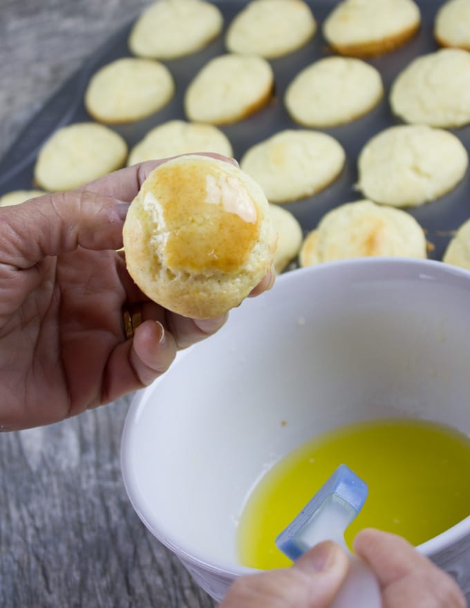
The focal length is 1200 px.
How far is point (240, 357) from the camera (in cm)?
44.3
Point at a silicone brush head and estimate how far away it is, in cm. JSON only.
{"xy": [325, 514], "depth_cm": 34.6}
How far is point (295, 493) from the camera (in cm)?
43.1
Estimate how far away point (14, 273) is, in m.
0.425
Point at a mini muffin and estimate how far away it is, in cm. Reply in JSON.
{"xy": [199, 236], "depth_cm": 35.6}
